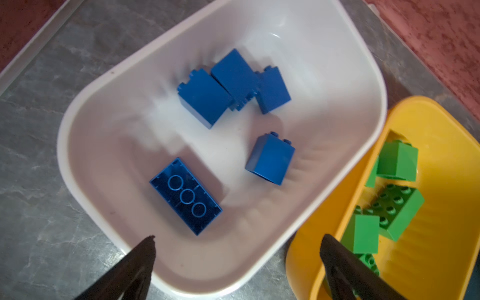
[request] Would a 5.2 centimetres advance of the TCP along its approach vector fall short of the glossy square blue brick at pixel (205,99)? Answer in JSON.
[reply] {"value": true}
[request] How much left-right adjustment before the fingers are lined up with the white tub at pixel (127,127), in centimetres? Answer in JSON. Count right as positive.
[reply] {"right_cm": -10.1}
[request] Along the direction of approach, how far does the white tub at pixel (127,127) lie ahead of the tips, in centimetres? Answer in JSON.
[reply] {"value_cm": 8.9}
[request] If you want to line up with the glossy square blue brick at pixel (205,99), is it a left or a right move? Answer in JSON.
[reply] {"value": "left"}
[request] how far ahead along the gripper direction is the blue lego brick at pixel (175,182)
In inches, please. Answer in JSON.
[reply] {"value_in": 2.7}
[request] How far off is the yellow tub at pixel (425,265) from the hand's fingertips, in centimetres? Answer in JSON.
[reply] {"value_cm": 25.8}
